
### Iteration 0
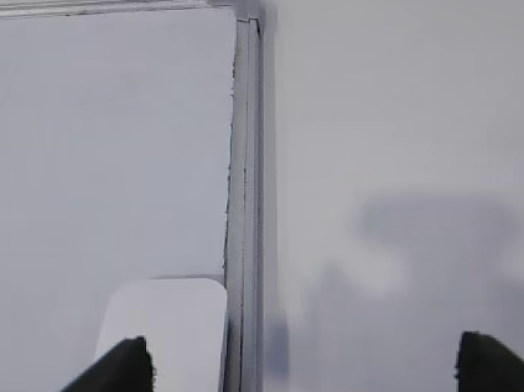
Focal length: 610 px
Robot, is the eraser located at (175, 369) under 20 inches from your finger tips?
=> Yes

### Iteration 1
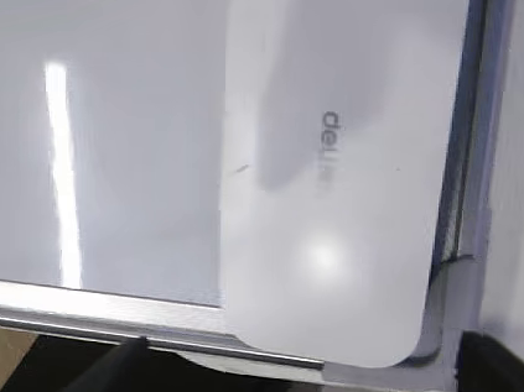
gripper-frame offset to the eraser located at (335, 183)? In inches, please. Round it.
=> 0 to the right, 1 up, 2 forward
